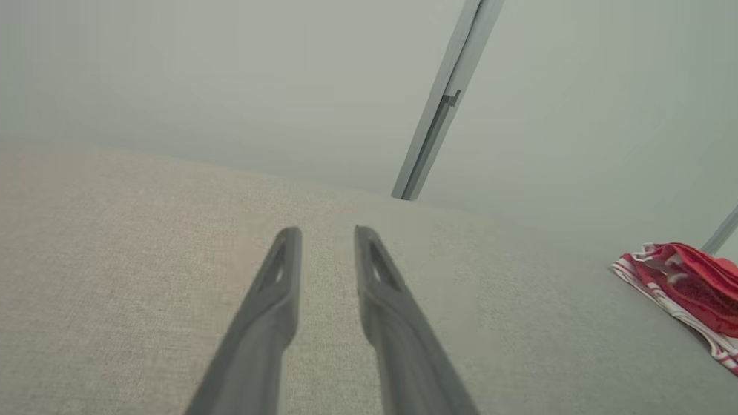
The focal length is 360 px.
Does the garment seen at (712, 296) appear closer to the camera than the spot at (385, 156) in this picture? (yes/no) Yes
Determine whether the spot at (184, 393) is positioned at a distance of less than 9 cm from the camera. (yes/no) No
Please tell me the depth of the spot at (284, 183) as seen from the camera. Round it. 45 cm
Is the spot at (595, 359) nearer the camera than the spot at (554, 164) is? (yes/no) Yes
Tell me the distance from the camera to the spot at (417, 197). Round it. 89 cm
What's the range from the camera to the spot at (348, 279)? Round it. 30 cm
